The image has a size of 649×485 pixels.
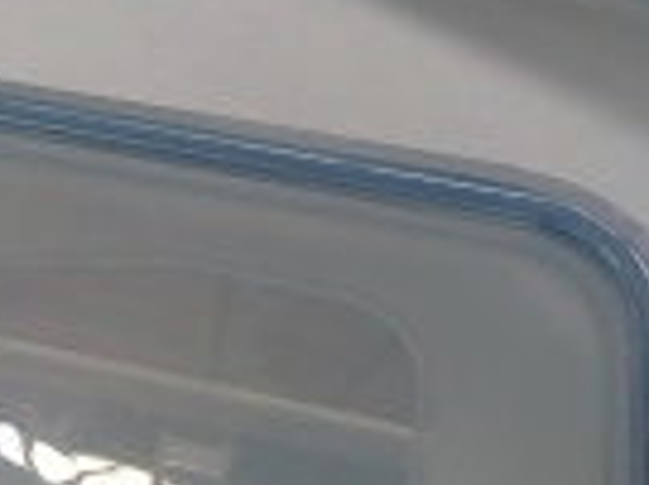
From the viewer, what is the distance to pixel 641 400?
0.191 metres

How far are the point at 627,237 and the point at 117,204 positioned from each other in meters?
0.099

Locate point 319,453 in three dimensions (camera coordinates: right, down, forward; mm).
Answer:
(-1, 36, 181)

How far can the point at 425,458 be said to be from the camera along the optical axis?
183 millimetres

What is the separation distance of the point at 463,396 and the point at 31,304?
8.0cm

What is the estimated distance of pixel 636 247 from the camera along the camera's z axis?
0.207 m

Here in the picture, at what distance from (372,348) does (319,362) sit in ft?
0.033

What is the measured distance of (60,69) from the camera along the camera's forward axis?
22.0cm

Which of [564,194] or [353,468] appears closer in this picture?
[353,468]

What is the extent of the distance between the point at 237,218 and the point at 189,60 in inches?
1.65

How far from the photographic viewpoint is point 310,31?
0.231m

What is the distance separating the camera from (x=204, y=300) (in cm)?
19.5

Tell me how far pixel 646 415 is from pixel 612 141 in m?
0.059

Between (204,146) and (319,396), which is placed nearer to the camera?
(319,396)

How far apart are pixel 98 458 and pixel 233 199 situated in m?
0.058

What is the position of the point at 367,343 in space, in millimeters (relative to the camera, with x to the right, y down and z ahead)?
(7, 18, 193)

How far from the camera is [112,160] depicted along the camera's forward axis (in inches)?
8.22

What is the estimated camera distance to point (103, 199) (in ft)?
0.670

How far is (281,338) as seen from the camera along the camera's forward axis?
192mm

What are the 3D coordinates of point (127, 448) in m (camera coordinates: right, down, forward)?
(-0.034, 0.036, 0.179)
